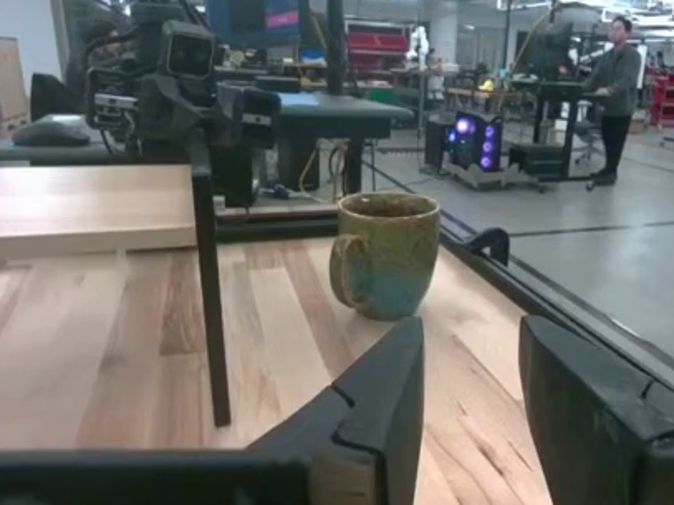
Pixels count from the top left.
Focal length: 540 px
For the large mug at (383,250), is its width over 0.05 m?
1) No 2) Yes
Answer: 2
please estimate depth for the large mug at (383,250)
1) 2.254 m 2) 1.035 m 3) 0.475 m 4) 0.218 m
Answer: 3
